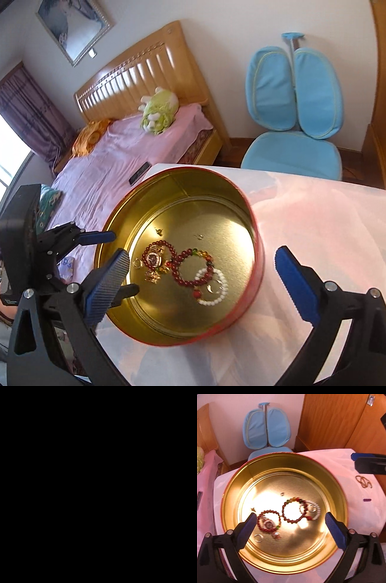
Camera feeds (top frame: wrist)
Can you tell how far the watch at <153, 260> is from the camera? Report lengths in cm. 29.9
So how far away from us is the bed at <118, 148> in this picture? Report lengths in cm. 125.5
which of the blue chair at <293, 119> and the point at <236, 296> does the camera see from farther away blue chair at <293, 119>
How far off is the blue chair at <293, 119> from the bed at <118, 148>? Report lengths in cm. 115.7
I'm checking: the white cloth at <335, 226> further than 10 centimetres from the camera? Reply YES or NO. YES.
